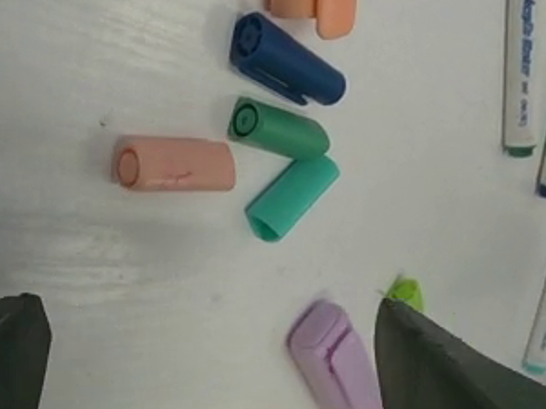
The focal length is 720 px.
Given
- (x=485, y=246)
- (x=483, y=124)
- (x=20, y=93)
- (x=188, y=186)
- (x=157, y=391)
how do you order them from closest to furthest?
(x=20, y=93), (x=188, y=186), (x=157, y=391), (x=483, y=124), (x=485, y=246)

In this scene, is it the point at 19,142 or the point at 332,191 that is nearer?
the point at 19,142

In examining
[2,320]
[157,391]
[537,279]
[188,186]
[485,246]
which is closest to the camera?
[2,320]

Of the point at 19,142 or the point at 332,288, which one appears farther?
the point at 332,288

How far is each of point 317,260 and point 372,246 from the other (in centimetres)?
3.1

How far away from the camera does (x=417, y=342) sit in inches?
4.61

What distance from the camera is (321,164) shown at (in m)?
0.21

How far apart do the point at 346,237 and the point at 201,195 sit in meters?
0.07

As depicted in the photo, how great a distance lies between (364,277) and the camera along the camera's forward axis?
26.6 cm

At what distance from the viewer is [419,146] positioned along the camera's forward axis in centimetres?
26.6

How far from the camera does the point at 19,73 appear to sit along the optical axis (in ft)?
0.47

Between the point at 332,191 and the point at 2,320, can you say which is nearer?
the point at 2,320

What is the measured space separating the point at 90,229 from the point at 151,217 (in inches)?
0.73

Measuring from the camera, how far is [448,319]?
12.92 inches

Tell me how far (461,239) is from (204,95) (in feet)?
0.56

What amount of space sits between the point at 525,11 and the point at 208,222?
162 mm

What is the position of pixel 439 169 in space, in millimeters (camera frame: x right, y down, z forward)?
(64, -13, 283)

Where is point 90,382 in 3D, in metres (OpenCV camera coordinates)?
(-0.048, 0.047, 0.182)

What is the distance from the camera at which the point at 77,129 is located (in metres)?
0.16

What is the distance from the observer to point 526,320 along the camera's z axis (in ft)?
1.33

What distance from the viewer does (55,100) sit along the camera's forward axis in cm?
15.2

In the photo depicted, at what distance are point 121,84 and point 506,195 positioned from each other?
0.23 meters

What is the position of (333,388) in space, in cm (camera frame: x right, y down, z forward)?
(2.1, 6.4, 24.7)
